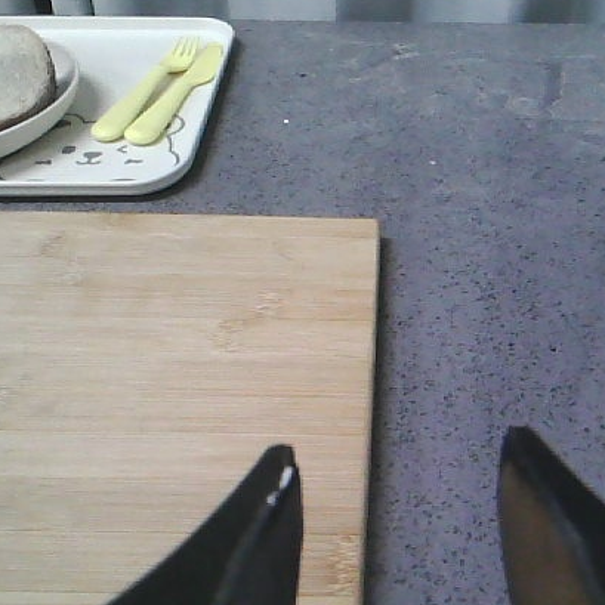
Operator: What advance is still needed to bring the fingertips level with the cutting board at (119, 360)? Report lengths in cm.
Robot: 19.7 centimetres.
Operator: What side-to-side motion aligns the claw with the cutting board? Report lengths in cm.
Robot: Left: 12.6 centimetres.
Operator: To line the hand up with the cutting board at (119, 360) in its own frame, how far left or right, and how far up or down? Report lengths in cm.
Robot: Left: 12.6 centimetres, down: 7.2 centimetres.
